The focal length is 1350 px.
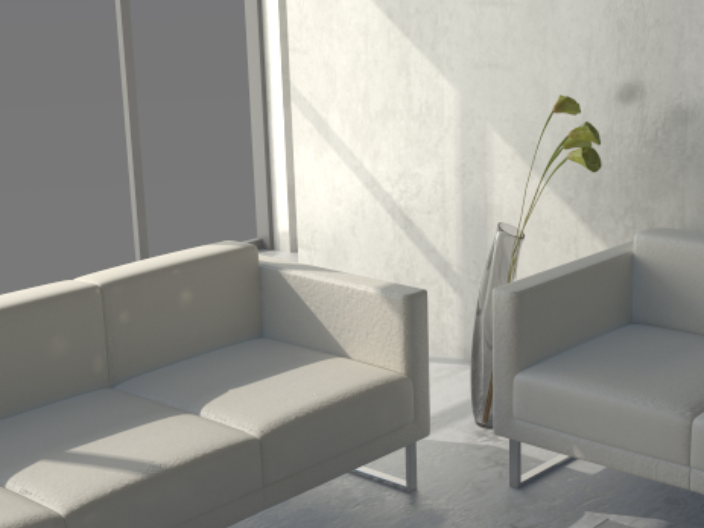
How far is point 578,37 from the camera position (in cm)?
437

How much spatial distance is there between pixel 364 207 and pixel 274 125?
59.3 inches

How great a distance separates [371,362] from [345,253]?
151cm

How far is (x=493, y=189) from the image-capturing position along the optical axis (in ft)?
15.6

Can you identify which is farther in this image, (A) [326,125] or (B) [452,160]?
(A) [326,125]

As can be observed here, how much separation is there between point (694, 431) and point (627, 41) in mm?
1435

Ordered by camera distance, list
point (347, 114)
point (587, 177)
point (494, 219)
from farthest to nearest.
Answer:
point (347, 114) → point (494, 219) → point (587, 177)

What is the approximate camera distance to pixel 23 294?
3.62m

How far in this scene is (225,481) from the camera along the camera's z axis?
3.30 meters

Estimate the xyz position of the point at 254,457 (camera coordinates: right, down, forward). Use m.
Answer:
(-0.24, 0.48, 3.36)

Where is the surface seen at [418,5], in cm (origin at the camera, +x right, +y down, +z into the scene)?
(24, -92, 482)

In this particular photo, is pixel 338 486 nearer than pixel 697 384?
No

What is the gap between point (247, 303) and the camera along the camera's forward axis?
4.10m

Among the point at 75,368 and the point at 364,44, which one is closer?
the point at 75,368

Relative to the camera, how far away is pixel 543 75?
4500mm

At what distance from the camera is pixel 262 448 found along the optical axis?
3.39 meters

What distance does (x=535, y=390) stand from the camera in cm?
370

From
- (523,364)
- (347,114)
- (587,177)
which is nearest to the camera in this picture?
(523,364)

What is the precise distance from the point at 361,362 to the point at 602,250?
3.50ft

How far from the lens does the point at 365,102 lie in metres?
5.10

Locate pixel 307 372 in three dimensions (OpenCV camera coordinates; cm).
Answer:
(-12, 30, 377)

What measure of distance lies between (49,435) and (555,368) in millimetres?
1358

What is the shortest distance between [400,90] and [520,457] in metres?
1.66
